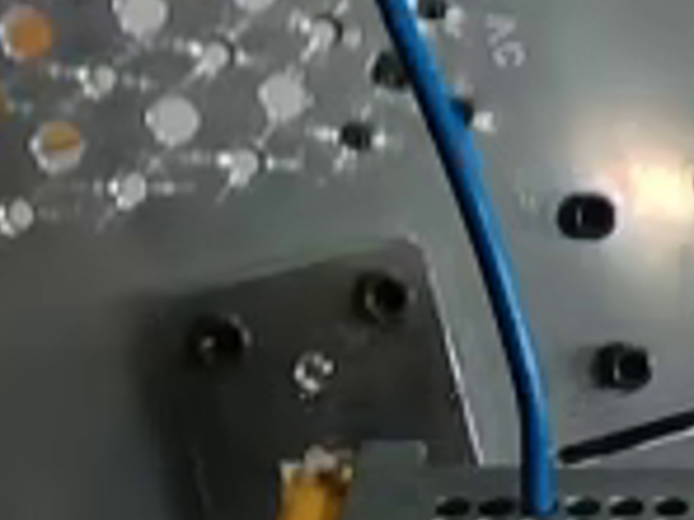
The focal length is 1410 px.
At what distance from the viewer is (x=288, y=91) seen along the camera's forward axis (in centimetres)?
26.1

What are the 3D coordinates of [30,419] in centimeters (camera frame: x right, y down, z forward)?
(-5.5, 2.8, 25.9)

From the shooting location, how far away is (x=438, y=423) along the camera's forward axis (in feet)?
0.85

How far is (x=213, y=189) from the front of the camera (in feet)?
0.85

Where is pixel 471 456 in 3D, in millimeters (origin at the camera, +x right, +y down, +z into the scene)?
(23, 37, 261)

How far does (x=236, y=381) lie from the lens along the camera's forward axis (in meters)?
0.26

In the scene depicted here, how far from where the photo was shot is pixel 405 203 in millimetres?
264

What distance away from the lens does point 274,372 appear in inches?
10.15

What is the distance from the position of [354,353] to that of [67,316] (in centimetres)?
5.0

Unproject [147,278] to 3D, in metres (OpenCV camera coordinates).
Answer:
(-0.035, 0.003, 0.260)

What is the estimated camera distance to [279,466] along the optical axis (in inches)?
10.18

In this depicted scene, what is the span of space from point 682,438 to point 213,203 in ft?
0.33

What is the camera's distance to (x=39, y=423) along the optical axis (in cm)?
25.9

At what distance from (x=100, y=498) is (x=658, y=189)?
11.8 cm

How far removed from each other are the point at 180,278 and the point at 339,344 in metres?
0.03

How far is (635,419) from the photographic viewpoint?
0.27 metres

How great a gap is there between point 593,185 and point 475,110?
27 millimetres
